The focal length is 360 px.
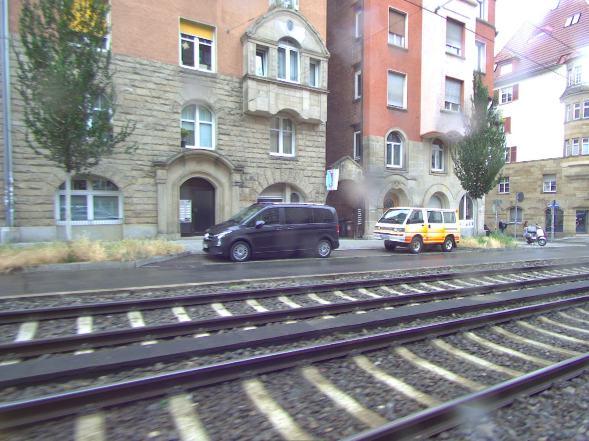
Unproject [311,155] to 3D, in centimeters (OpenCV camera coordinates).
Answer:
(86, -315, 1834)

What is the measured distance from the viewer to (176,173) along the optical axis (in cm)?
1509

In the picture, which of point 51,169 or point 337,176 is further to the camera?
point 337,176

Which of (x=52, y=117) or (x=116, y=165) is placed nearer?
(x=52, y=117)

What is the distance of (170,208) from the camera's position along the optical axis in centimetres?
1505

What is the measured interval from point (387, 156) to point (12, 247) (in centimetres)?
2007

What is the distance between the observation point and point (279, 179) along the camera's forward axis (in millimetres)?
18010

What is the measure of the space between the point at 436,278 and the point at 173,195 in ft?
35.4

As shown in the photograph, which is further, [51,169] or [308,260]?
[51,169]

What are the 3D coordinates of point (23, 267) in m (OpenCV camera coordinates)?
(-6.47, 1.08, 8.75)

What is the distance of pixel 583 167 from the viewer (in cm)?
3375

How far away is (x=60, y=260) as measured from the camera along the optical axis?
9.15 m

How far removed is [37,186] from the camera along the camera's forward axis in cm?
1277

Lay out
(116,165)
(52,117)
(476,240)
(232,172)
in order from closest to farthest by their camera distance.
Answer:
(52,117), (116,165), (232,172), (476,240)

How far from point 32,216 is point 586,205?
1707 inches

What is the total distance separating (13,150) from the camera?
12.4 metres

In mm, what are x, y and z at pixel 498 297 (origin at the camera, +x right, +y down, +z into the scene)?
(3828, 1388, 6741)

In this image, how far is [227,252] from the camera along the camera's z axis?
11513 millimetres

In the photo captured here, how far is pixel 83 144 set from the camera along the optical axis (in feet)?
35.5

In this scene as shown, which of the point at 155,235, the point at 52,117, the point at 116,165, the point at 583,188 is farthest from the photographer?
the point at 583,188

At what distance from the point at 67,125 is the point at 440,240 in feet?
49.2

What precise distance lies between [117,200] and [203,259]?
18.9 ft

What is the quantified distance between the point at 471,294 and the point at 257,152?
1209 cm
